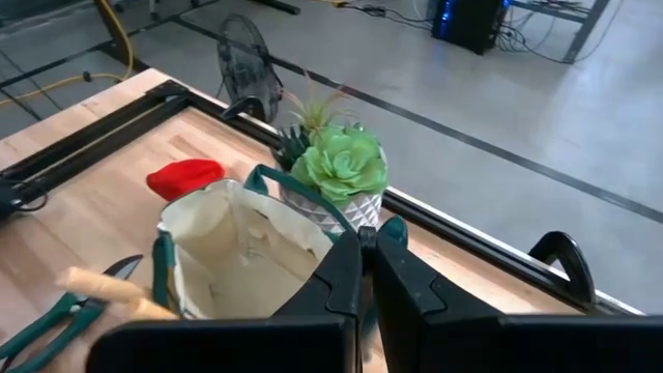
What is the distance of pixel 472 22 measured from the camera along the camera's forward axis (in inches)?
103.20

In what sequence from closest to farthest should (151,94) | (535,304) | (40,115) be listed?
(535,304) → (151,94) → (40,115)

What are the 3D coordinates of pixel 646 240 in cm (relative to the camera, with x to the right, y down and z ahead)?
(148.4, 26.0, 160.1)

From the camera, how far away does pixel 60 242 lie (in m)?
0.461

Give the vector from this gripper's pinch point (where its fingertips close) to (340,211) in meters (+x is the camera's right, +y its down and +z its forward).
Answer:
(-0.008, 0.008, 0.257)

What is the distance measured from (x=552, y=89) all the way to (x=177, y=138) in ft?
8.839

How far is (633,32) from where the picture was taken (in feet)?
10.063

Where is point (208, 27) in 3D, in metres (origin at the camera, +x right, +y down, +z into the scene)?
(-1.131, -1.394, 2.918)

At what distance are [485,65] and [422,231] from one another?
8.499 ft

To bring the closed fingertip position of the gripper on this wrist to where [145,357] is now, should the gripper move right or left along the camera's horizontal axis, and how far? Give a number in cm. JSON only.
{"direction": "left", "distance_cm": 3.1}

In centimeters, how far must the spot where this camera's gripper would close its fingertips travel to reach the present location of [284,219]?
23.8

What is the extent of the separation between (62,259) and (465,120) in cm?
216.9

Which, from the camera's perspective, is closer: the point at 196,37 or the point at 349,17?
the point at 196,37

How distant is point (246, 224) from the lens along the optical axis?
1.322ft

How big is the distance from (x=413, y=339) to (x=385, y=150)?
1.940 metres

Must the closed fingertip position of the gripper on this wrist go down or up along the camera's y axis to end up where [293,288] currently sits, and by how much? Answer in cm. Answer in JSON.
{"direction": "down", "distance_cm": 11.0}

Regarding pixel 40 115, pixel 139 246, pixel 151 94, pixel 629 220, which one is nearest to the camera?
pixel 139 246

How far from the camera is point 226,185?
0.361 m

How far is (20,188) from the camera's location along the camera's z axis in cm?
49.8

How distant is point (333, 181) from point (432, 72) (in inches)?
97.97

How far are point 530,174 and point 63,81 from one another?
3071mm

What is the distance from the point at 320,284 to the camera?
7.0 centimetres

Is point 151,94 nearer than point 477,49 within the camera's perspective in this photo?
Yes

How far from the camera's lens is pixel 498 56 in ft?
8.967

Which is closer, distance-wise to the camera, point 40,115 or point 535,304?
point 535,304

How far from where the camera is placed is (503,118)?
2204mm

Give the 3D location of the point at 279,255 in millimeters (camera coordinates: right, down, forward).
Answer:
(-77, 89, 440)
